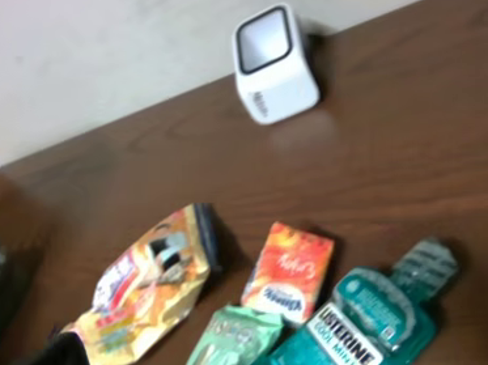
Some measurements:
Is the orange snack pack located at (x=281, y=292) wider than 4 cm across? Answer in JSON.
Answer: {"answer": true}
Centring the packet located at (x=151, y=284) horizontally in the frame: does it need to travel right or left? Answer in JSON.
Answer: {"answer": "right"}
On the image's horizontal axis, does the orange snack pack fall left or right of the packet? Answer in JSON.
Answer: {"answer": "right"}
